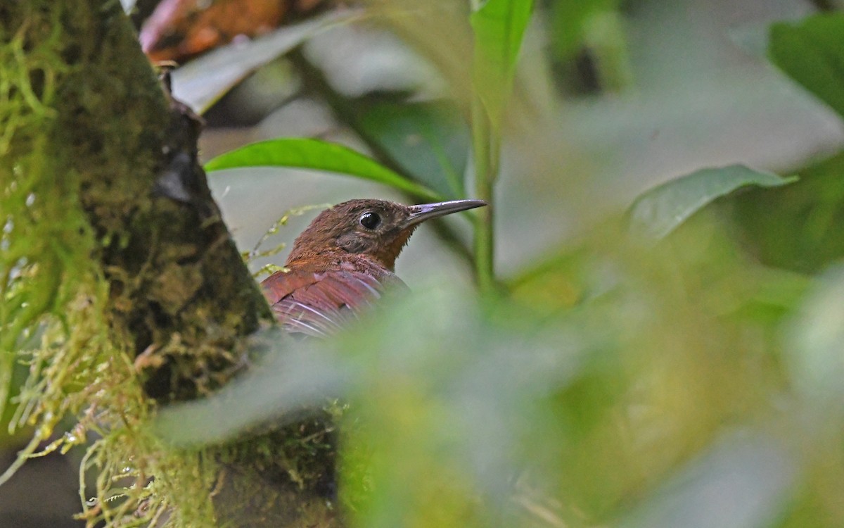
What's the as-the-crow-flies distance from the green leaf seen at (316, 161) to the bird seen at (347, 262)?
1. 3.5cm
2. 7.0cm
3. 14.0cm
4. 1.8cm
2.
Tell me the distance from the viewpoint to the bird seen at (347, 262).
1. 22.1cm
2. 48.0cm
2.
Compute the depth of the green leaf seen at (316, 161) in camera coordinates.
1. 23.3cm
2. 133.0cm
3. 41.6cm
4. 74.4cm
3.
